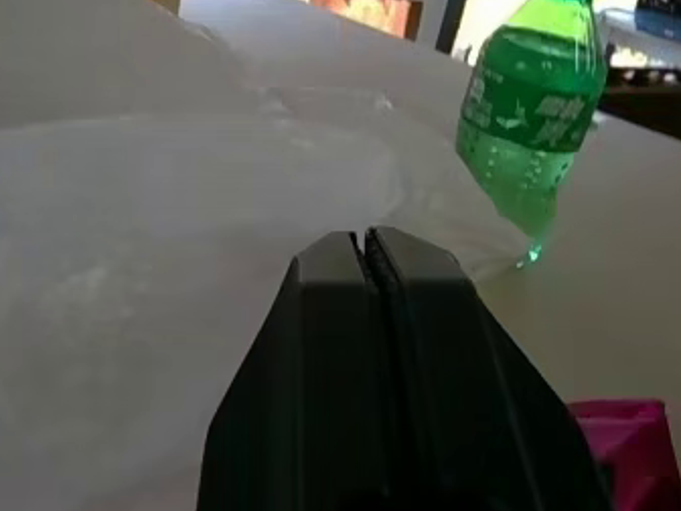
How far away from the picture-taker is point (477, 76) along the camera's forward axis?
1.230 feet

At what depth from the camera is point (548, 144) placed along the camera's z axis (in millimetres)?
375

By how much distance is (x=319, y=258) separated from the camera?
84mm

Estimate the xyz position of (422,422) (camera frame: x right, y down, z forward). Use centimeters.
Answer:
(0.6, 1.3, 6.5)

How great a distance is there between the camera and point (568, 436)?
0.07 m

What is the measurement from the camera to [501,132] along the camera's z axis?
1.227 ft

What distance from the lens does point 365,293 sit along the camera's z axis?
0.252 feet

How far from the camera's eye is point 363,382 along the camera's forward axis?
0.07m

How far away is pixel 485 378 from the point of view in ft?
0.23

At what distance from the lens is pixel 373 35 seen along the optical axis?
0.79m
